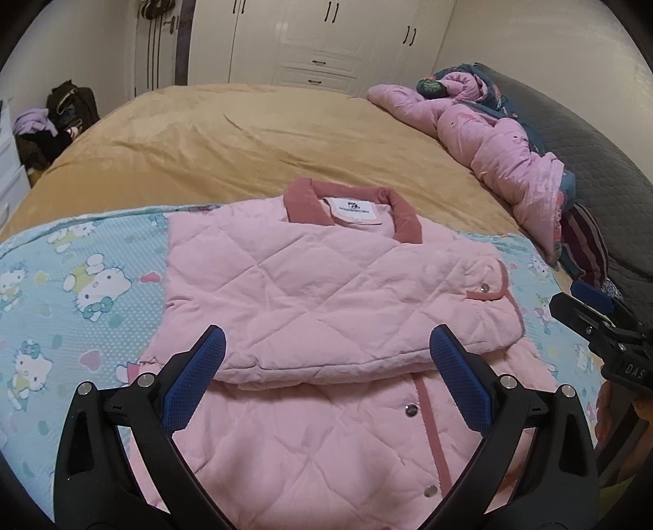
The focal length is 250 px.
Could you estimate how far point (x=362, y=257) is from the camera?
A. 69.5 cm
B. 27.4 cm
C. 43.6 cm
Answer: B
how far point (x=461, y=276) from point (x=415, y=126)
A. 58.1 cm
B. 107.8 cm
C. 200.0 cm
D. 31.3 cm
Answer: B
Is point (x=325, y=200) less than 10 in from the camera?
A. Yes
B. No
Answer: B
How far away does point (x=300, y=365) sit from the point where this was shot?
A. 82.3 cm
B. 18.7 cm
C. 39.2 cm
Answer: B
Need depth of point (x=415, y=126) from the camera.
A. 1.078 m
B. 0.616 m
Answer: A
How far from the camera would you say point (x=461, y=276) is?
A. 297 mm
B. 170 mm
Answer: A
